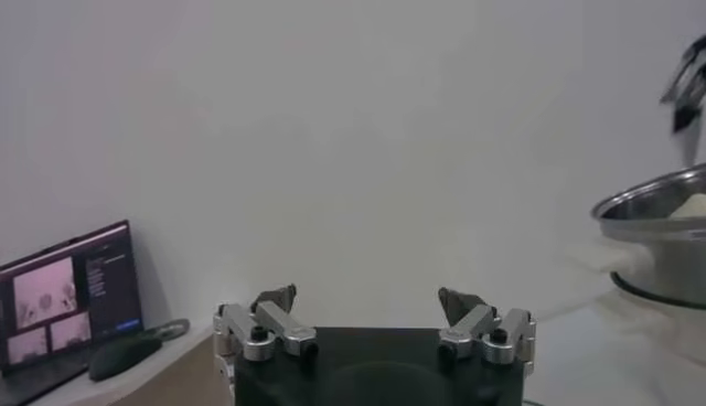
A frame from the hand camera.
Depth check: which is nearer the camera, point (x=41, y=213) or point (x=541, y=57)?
point (x=541, y=57)
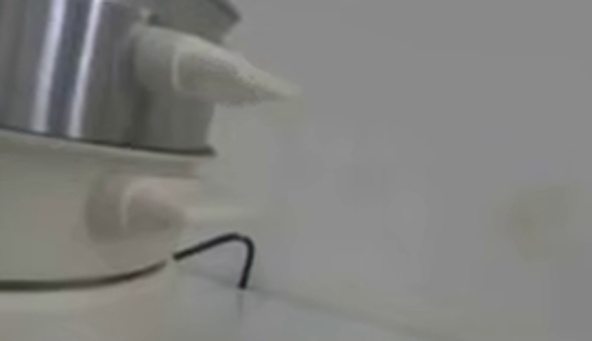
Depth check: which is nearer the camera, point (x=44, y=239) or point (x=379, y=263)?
point (x=44, y=239)
